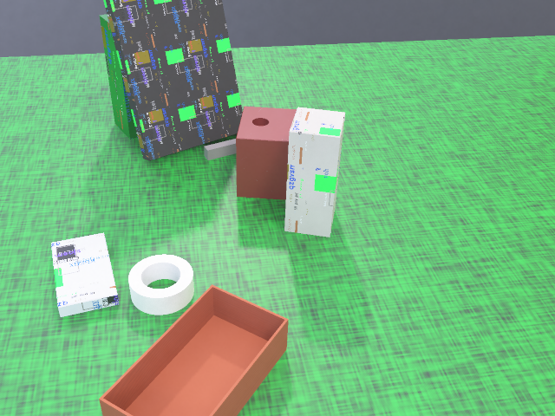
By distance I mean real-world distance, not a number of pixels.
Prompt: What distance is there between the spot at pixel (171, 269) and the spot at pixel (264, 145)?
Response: 6.0 in.

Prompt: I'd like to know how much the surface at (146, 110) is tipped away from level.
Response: 71 degrees.

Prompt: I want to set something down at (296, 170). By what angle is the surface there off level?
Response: 90 degrees.

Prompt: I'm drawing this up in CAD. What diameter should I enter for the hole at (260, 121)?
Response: 0.7 in.

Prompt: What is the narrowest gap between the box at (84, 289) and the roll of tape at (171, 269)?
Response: 0.4 in.

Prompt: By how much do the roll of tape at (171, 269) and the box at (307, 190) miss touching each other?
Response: 4.2 in.

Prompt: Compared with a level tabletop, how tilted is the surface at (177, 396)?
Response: 0 degrees.

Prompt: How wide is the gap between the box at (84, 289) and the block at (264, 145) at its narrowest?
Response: 5.5 in.

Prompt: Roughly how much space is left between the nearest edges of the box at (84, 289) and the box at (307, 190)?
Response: 6.3 in.

